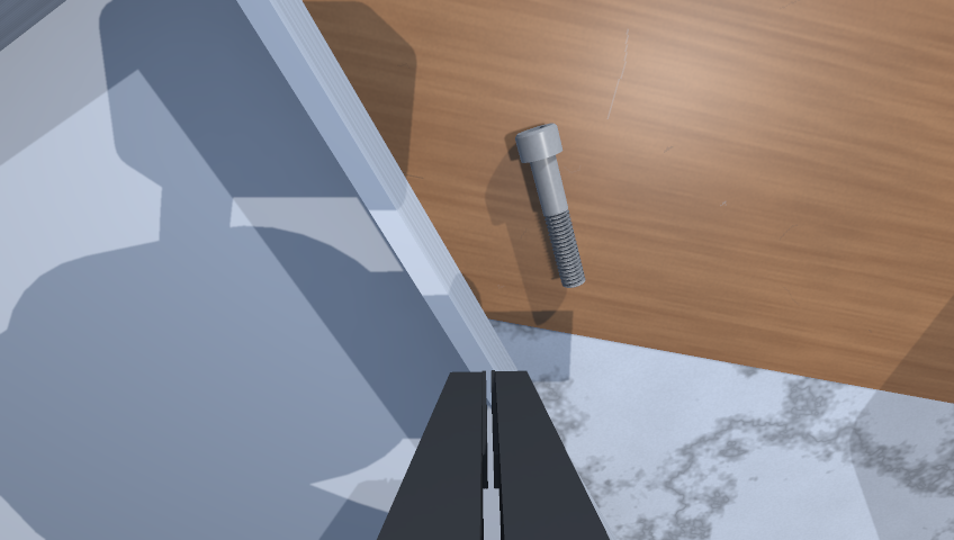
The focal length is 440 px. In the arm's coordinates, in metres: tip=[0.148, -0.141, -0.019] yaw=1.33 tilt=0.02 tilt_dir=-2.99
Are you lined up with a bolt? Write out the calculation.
Bolt: pixel (552, 198)
Where the gripper would land: (488, 316)
Gap right in the image ≈ 0.015 m
Gap up in the image ≈ 0.032 m
Image right, in the arm's axes = (cos(yaw), sin(yaw)) = (cos(1.33), sin(1.33)) = (0.238, 0.971)
Image up, in the arm's axes = (-sin(yaw), cos(yaw)) = (-0.971, 0.238)
Move = gap right * image right + gap up * image up = 0.015 * (0.238, 0.971) + 0.032 * (-0.971, 0.238) = (-0.028, 0.022) m
New position = tip + move = (0.148, -0.141) + (-0.028, 0.022) = (0.120, -0.119) m
Distance to move = sqrt((-0.028)^2 + 0.022^2) = 0.036 m
Lined up (within 0.02 m)? 0.036 >= 0.02, so no
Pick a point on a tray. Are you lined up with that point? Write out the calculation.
Tray: pixel (210, 282)
Where the gripper would land: (488, 316)
Gap right in the image ≈ -0.070 m
Gap up in the image ≈ 0.012 m
Image right, in the arm's axes = (cos(yaw), sin(yaw)) = (cos(1.33), sin(1.33)) = (0.238, 0.971)
Image up, in the arm's axes = (-sin(yaw), cos(yaw)) = (-0.971, 0.238)
Move = gap right * image right + gap up * image up = -0.070 * (0.238, 0.971) + 0.012 * (-0.971, 0.238) = (-0.028, -0.065) m
New position = tip + move = (0.148, -0.141) + (-0.028, -0.065) = (0.120, -0.206) m
Distance to move = sqrt((-0.028)^2 + (-0.065)^2) = 0.071 m
Lined up (within 0.02 m)? 0.071 >= 0.02, so no
